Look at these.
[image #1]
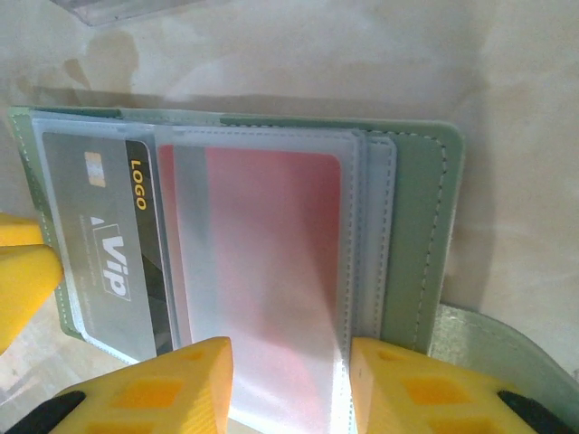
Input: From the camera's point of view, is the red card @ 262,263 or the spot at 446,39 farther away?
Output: The red card @ 262,263
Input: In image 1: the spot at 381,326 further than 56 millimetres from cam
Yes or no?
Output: Yes
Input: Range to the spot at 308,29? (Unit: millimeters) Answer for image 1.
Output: 82 millimetres
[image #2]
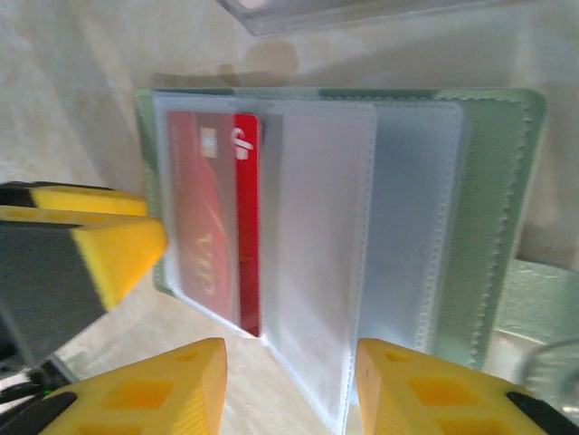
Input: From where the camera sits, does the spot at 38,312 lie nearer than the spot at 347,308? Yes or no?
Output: No
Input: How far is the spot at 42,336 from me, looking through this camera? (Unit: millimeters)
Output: 130 millimetres
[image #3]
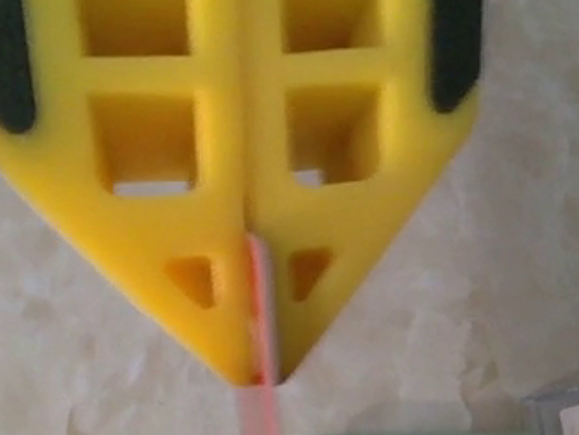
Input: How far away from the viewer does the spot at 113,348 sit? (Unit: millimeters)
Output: 330 millimetres
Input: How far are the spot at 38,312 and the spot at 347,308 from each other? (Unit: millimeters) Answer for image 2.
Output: 111 millimetres
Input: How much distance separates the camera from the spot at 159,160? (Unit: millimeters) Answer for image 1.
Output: 99 millimetres
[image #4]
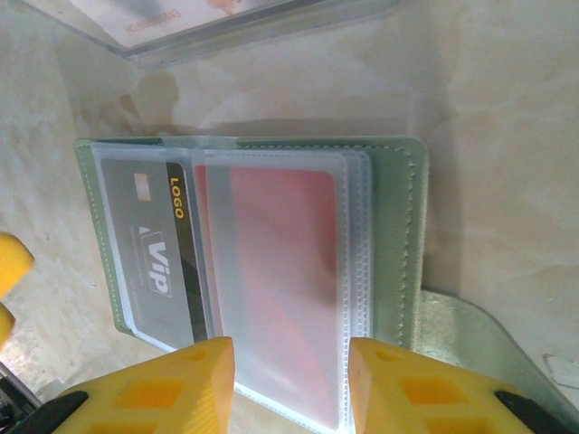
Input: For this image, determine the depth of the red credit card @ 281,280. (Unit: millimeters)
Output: 111 millimetres
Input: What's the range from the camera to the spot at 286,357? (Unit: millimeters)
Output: 119 millimetres
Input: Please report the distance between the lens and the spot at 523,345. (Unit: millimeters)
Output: 87 millimetres
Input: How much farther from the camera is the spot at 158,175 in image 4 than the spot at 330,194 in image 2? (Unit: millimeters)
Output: 28 millimetres
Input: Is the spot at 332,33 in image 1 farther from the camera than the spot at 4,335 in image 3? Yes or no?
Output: No
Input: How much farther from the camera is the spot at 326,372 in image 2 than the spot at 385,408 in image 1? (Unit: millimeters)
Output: 48 millimetres
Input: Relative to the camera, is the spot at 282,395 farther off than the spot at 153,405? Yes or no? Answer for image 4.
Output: Yes
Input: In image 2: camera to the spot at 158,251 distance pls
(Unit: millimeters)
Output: 158 millimetres
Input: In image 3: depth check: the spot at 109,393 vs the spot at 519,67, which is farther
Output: The spot at 519,67
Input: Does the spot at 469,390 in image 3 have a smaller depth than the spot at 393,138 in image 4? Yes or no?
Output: No
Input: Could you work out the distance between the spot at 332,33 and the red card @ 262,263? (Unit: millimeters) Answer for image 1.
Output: 56 millimetres
